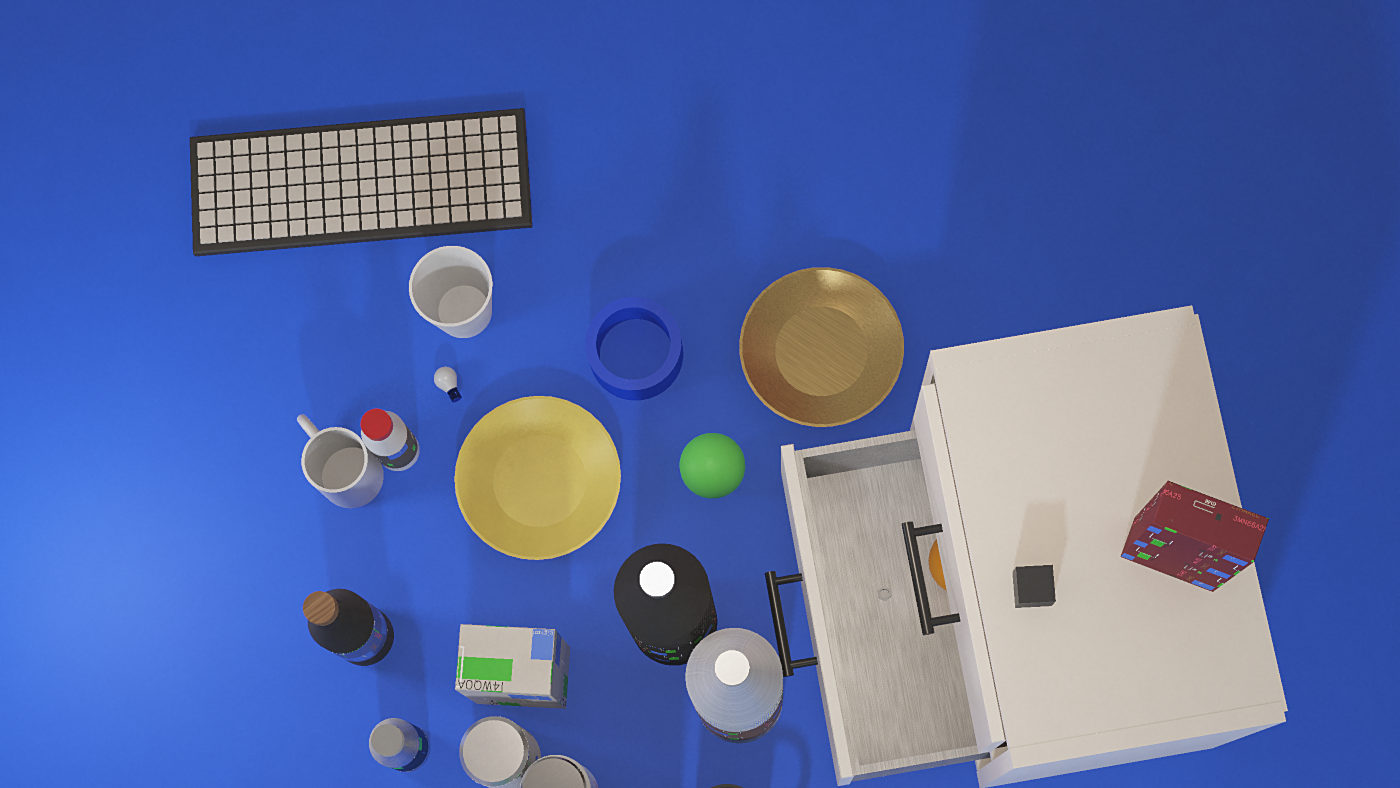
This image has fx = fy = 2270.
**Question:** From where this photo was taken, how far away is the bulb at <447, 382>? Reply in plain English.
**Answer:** I'd say 2.33 m.

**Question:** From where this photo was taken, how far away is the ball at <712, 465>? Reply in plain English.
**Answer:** I'd say 2.26 m.

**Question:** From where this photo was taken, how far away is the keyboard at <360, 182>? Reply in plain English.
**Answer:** I'd say 2.39 m.

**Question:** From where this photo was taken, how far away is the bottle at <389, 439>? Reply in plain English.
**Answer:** I'd say 2.23 m.

